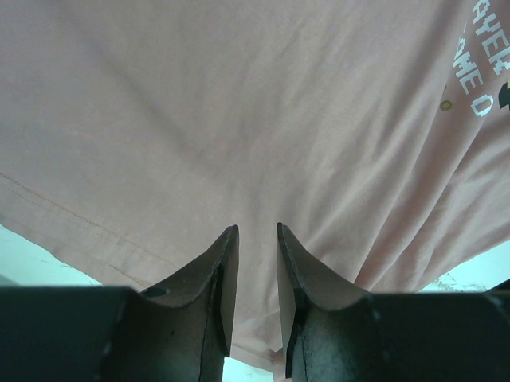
Operator: How far forward of the tool tip is the cloth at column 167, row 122, along the tool axis? Tell me briefly.
Robot: About 8.0 centimetres.
Operator: Is the cloth found on the right side of the jaws from the camera's view? Return a boolean.
Robot: False
